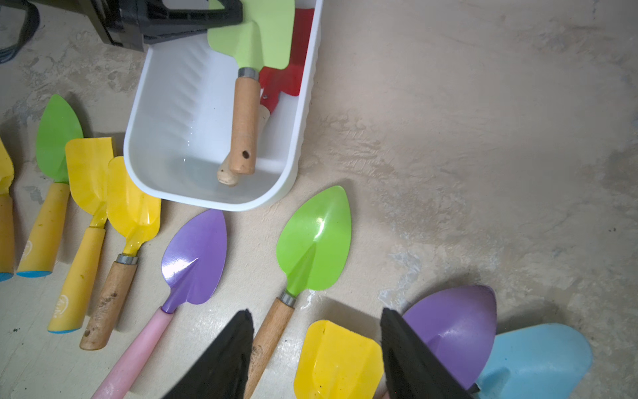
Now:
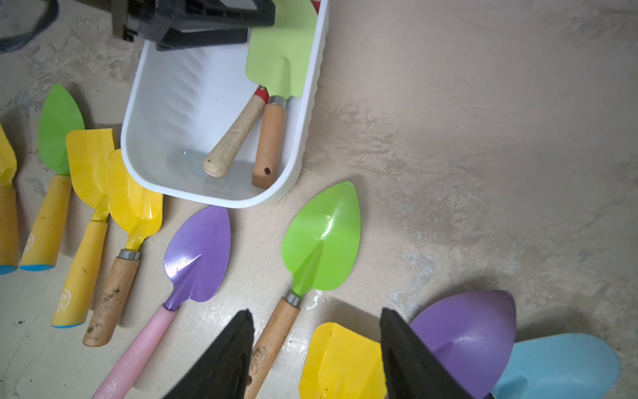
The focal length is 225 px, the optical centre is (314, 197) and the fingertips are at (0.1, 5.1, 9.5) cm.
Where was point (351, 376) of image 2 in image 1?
[343, 372]
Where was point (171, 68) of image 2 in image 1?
[171, 77]
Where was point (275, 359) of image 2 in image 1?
[270, 358]
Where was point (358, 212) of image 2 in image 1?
[349, 214]
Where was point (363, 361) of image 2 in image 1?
[355, 357]
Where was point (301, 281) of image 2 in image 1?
[295, 281]
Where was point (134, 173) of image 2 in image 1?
[135, 178]
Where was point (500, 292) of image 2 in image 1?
[482, 287]
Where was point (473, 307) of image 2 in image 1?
[457, 302]
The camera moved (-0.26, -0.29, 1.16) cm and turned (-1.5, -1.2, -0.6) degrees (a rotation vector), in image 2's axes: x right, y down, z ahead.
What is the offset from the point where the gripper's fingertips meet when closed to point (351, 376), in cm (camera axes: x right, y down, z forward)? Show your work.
Match in image 1: (343, 372)
Lens distortion: small
Corrected for the turn = (343, 372) rotated by (1.5, 1.2, 0.6) degrees = (345, 364)
Shift in y = 364 - 376 = -12 px
Pixels from centre = 364 - 197 = 167 px
Depth = (focal length · move down - pixels from centre · move ahead) / shift = (225 · (-0.29) - 167 · 1.16) / (-12) = (-65.25 - 193.72) / (-12) = -258.97 / (-12) = 21.6 cm
Right of the camera ≈ 3.5 cm
Down from the camera ≈ 16.0 cm
From the fingertips = (right, down, depth) - fingertips = (3.5, 16.0, 21.6) - (0.1, 5.1, 9.5) = (3.4, 10.9, 12.1) cm
Between the fingers? no
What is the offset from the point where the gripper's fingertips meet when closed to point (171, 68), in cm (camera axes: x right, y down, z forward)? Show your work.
Match in image 1: (171, 77)
Lens distortion: small
Corrected for the turn = (171, 77) rotated by (1.5, 1.2, 0.6) degrees = (177, 69)
Shift in x = 177 - 171 = 6 px, too small to triangulate
Depth by eye ≈ 23.1 cm
Right of the camera ≈ -14.8 cm
Down from the camera ≈ -12.4 cm
From the fingertips = (right, down, depth) - fingertips = (-14.8, -12.4, 23.1) - (0.1, 5.1, 9.5) = (-14.9, -17.5, 13.6) cm
Between the fingers? no
